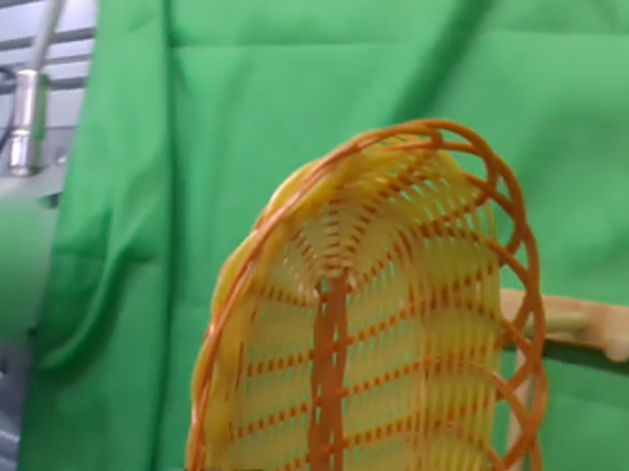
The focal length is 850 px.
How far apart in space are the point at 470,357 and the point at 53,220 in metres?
0.418

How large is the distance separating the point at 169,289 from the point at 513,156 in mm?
249

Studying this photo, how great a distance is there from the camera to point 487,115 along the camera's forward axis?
0.473 m

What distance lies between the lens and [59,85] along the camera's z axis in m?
0.679

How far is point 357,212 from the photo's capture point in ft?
0.793

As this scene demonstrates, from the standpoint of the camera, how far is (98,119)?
2.011 feet

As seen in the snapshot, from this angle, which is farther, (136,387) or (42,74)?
(42,74)

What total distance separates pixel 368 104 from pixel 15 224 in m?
0.256

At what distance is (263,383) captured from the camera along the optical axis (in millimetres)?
223

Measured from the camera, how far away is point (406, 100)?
496mm

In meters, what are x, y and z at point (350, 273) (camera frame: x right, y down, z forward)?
(0.010, 0.011, 0.245)

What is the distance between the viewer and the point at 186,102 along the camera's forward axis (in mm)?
600

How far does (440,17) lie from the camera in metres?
0.492

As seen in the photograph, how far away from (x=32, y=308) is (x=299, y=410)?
1.319 feet

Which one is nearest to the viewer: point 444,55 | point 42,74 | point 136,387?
point 444,55

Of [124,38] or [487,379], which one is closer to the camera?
[487,379]

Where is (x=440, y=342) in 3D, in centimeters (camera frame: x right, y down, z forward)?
(3.6, 3.1, 25.3)
